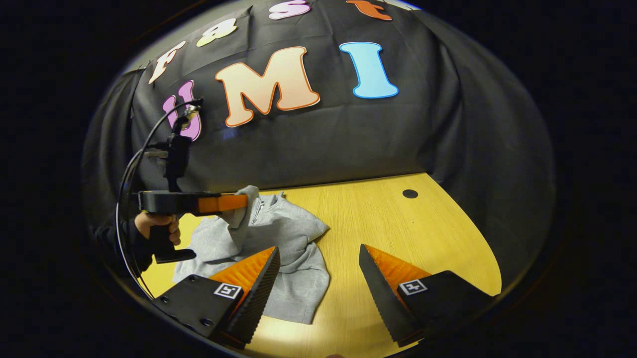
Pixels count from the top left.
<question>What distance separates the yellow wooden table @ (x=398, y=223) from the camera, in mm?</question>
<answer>Looks like 374 mm.</answer>
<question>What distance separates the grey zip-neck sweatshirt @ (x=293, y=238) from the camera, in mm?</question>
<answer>Looks like 340 mm.</answer>
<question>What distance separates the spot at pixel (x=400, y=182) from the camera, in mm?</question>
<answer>Looks like 549 mm.</answer>
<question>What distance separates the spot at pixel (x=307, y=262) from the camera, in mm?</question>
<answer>Looks like 307 mm.</answer>
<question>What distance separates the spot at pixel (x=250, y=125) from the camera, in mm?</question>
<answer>Looks like 527 mm.</answer>
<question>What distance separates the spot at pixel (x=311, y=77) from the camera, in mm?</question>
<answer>Looks like 443 mm.</answer>
